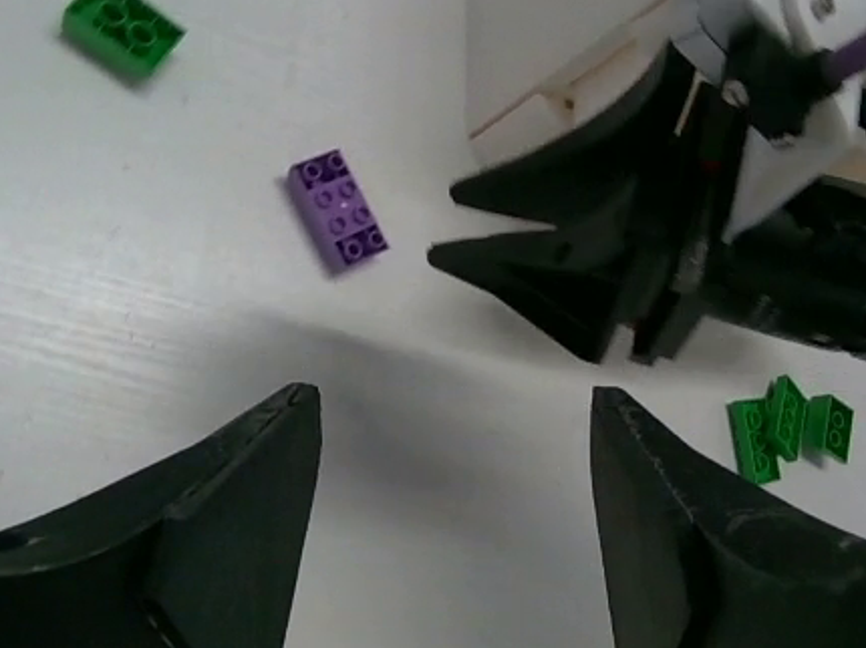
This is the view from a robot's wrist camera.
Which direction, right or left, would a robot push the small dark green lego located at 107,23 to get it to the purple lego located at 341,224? right
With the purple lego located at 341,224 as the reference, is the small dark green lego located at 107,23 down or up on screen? up
